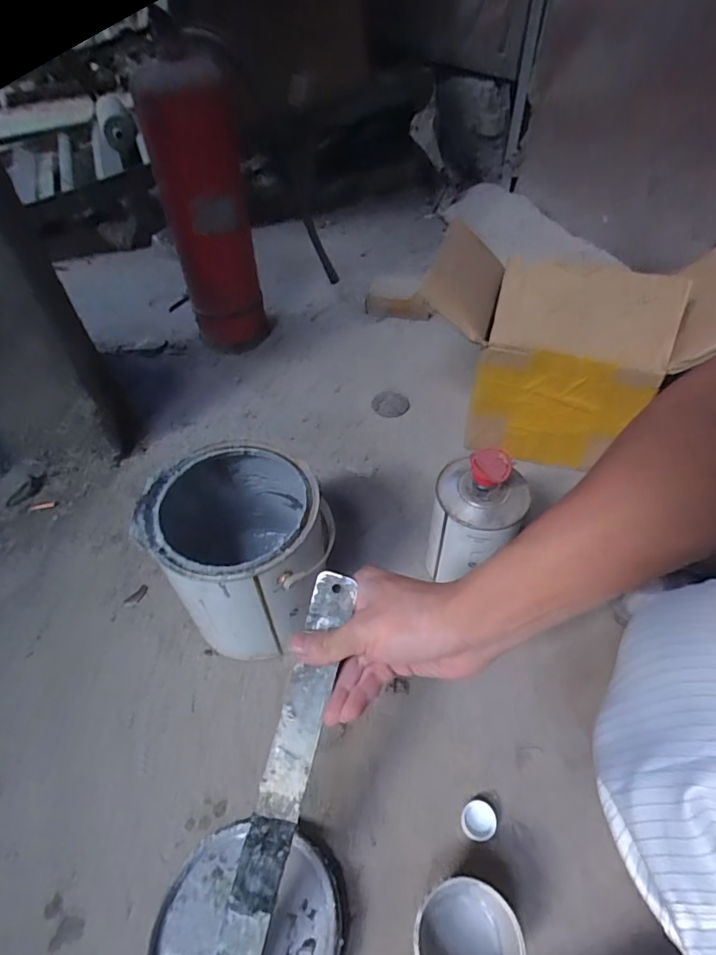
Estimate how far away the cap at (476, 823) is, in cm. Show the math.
Endpoints: (479, 798), (479, 843)
Real span ~ 4.2 cm
Apparent span = 843 - 798 = 45 px
Focal length ~ 500 px
Depth = focal length * real span / apparent span = 500 * 4.2 / 45 = 46.7 cm
